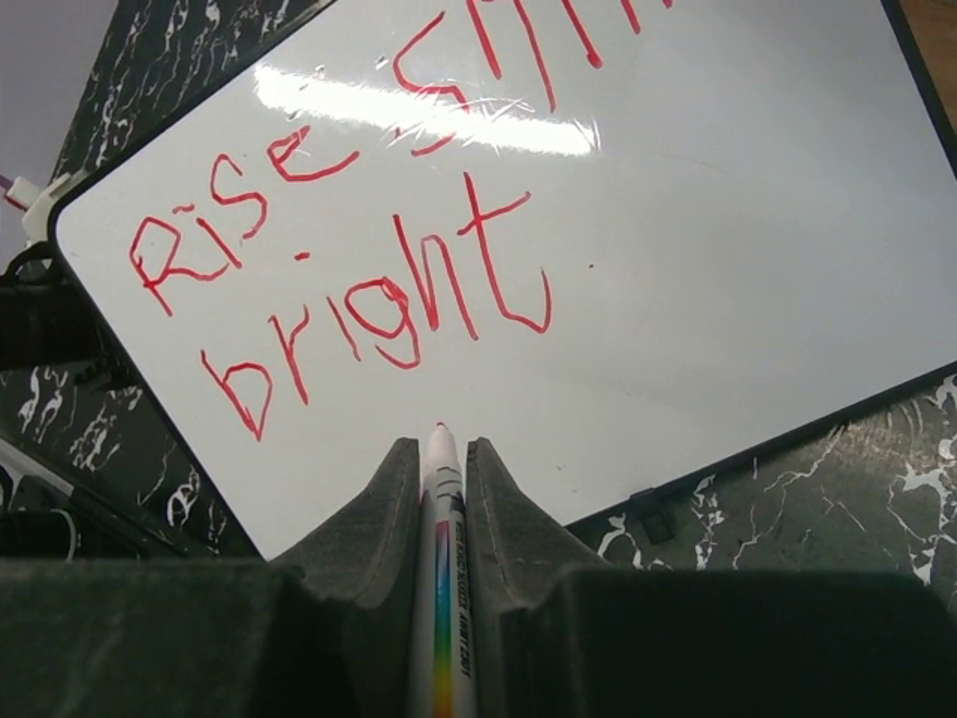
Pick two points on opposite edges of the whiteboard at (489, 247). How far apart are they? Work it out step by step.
Physical span ~ 41.1 cm
Edges: (149, 386), (912, 76)
Span in pixels = sqrt((912 - 149)**2 + (386 - 76)**2) = 824 px
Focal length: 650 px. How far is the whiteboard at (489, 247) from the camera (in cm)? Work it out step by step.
Depth = focal length * physical span / span in pixels = 650 * 41.1 / 824 = 32.4 cm
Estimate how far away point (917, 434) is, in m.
0.319
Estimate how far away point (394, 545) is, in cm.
8.3
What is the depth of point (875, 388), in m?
0.307
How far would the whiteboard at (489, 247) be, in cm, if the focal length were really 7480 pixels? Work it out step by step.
Depth = focal length * physical span / span in pixels = 7480 * 41.1 / 824 = 373.1 cm
